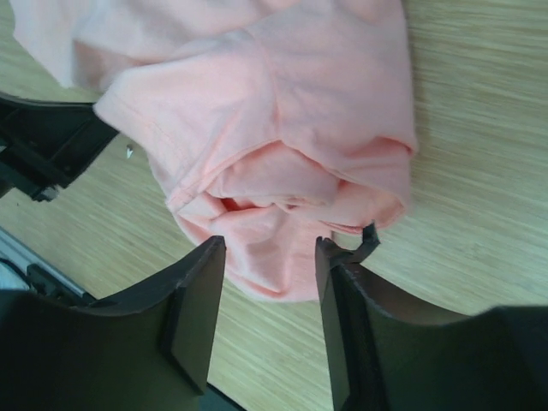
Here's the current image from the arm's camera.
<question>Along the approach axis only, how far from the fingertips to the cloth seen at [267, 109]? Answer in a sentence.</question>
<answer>In the gripper's forward direction, the gap from the tips to the cloth seen at [267, 109] measures 7.4 centimeters.</answer>
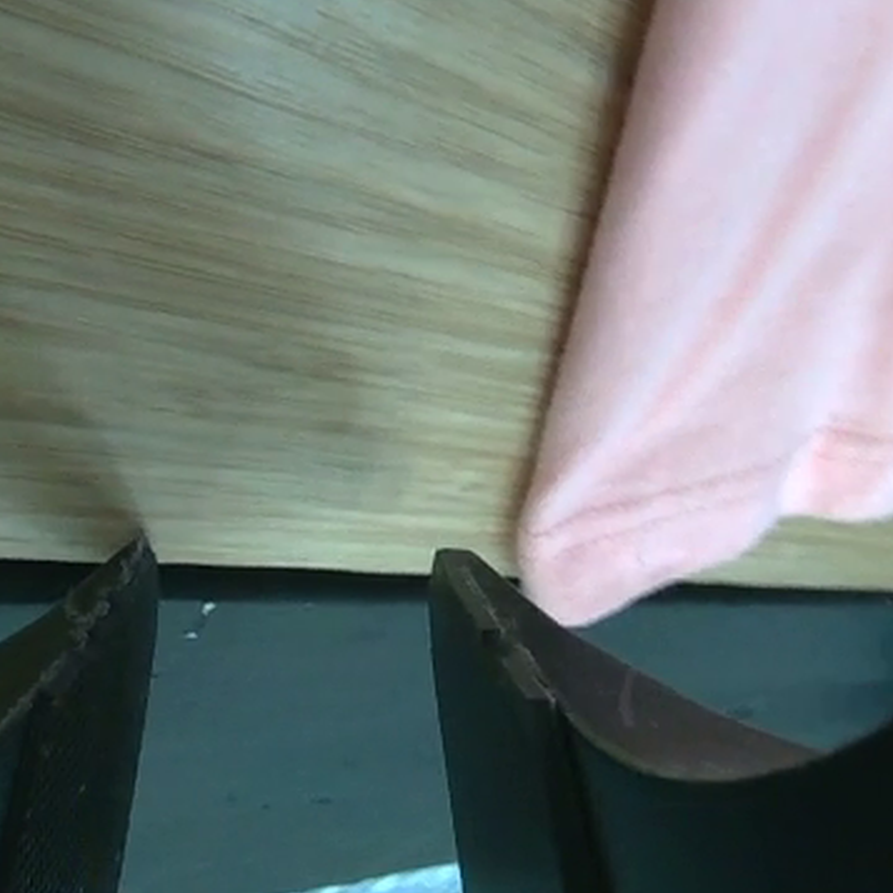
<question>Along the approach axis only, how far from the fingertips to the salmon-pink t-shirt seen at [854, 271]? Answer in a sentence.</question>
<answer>In the gripper's forward direction, the gap from the tips to the salmon-pink t-shirt seen at [854, 271] measures 4.4 centimeters.</answer>
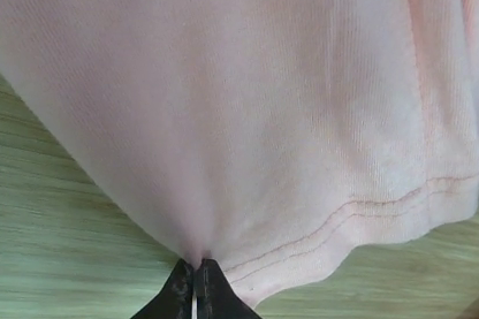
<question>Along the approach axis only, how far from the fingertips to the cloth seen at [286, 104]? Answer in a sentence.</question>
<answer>In the gripper's forward direction, the gap from the tips to the cloth seen at [286, 104] measures 2.2 centimeters.</answer>
